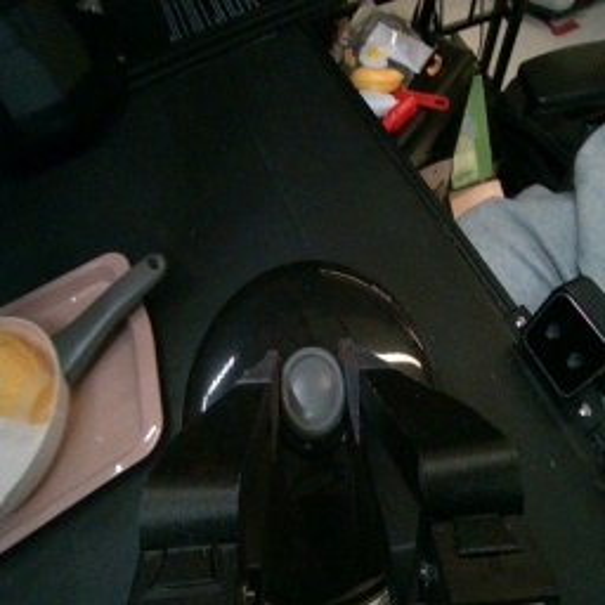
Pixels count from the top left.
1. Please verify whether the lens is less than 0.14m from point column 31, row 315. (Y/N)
N.
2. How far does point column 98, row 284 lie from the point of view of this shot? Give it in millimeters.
Roughly 337mm.
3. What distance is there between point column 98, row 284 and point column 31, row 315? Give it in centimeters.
Roughly 5.8cm.
